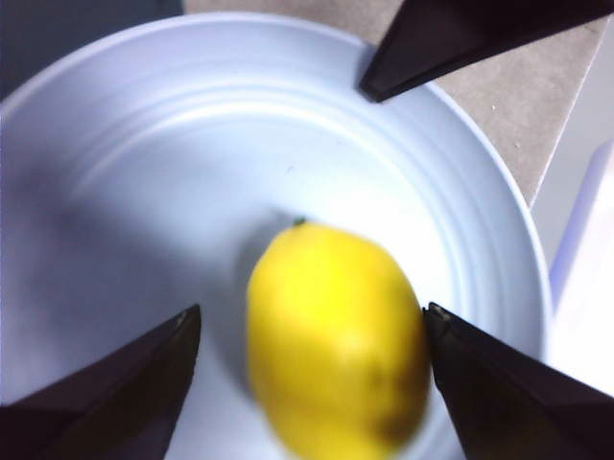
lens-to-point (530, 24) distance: 11.1 cm
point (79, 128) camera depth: 17.3 cm
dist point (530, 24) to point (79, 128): 16.0 cm
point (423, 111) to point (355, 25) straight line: 14.9 cm
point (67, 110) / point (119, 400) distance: 12.7 cm
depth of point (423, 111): 18.8 cm
